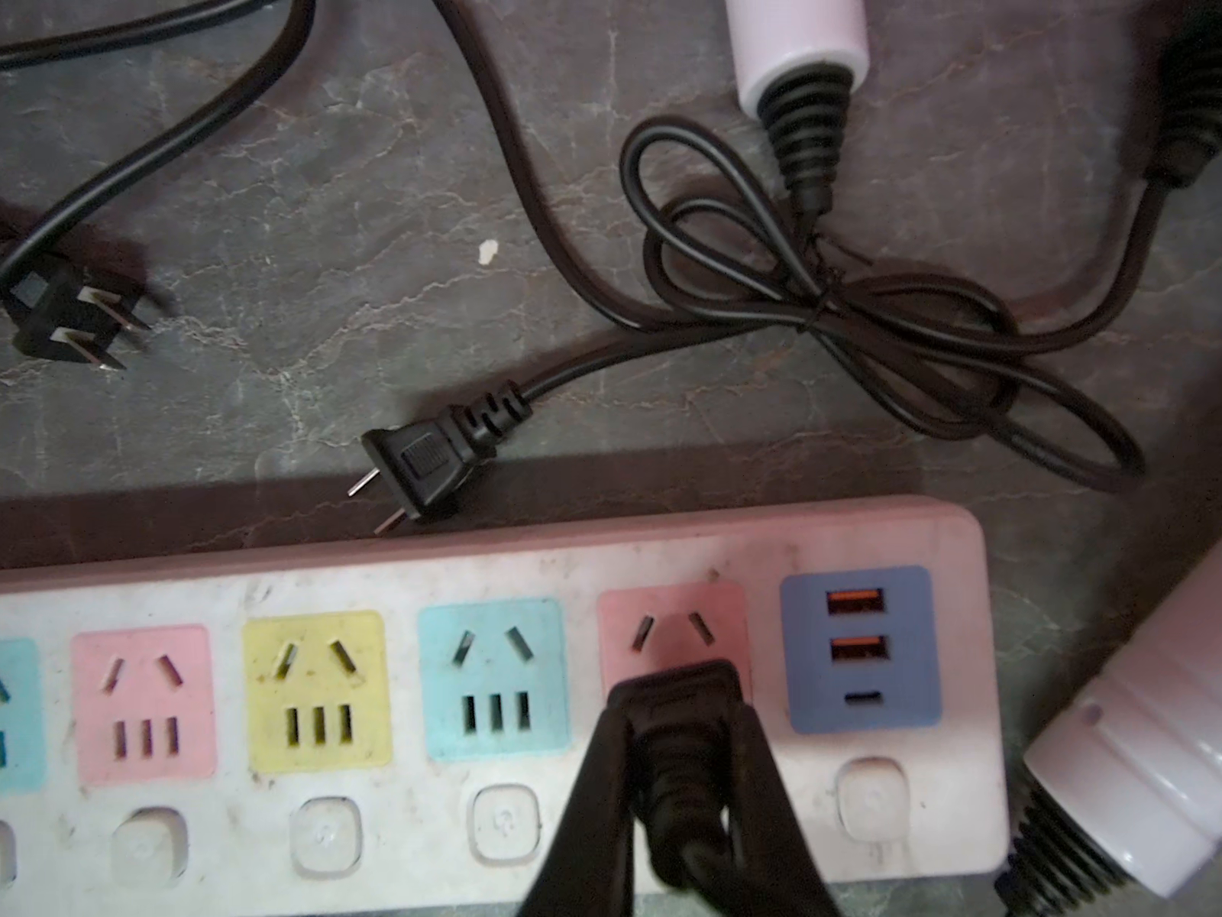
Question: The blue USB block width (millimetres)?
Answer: roughly 34 mm

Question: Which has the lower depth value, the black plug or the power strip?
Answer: The black plug is nearer.

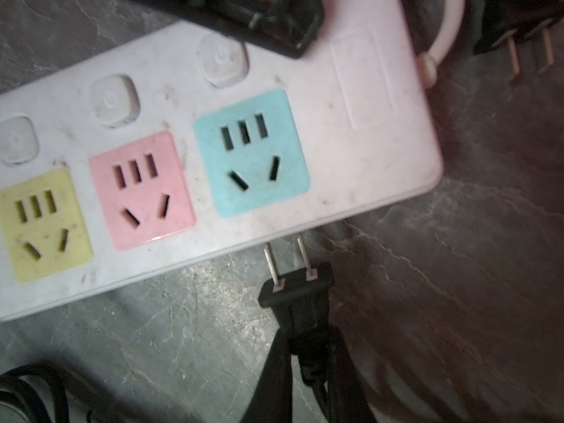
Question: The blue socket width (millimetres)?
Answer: roughly 33 mm

